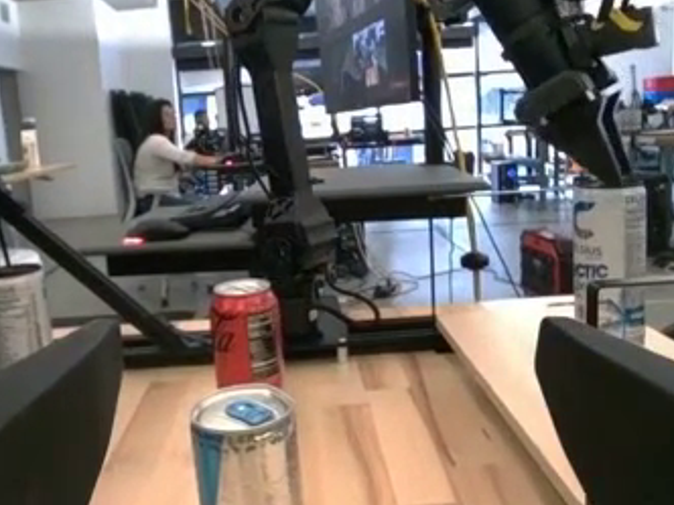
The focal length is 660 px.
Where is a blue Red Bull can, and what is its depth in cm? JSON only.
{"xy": [246, 481], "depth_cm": 31.1}
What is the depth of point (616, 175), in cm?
52.7
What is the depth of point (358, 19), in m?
1.34
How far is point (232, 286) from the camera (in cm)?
62.3
